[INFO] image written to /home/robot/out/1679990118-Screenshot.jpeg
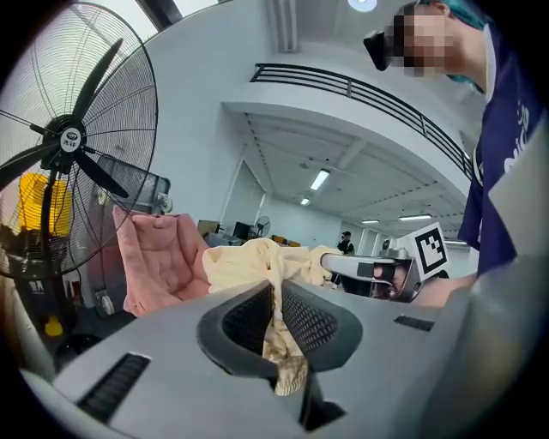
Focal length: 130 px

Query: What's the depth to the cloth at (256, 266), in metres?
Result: 0.11 metres
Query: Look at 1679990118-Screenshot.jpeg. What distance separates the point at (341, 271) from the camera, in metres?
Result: 0.16 metres
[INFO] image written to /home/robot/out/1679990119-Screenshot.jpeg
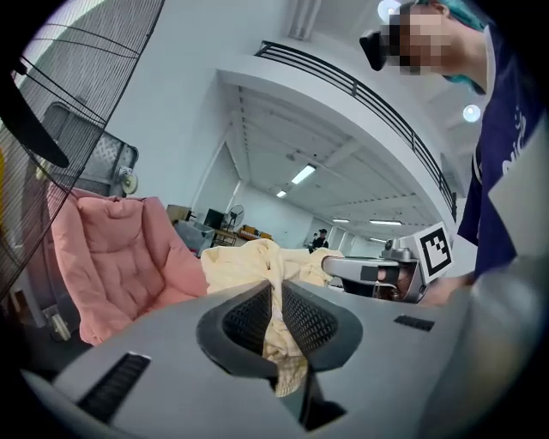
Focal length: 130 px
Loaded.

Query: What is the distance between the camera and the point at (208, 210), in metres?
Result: 2.92 metres
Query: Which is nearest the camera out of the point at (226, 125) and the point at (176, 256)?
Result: the point at (176, 256)
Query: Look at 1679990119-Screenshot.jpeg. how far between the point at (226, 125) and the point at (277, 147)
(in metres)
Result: 1.26 metres
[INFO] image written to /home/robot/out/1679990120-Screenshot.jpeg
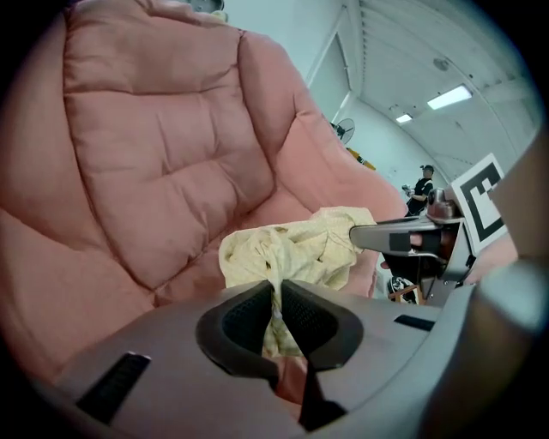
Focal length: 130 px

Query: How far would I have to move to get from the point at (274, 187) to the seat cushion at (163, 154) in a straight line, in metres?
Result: 0.26 metres
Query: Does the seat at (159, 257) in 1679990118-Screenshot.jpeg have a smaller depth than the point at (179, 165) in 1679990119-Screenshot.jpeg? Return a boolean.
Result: true
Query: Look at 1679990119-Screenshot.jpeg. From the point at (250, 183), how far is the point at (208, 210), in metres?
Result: 2.42 metres
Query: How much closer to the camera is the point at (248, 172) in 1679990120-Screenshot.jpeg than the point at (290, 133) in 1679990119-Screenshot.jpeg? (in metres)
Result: 1.91 metres
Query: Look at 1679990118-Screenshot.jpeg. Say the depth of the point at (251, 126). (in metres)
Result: 2.22 metres
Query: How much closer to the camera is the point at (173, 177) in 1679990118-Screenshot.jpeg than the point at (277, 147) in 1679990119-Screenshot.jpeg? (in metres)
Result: 1.65 metres
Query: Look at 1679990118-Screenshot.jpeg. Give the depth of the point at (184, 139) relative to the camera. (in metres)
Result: 1.16 metres
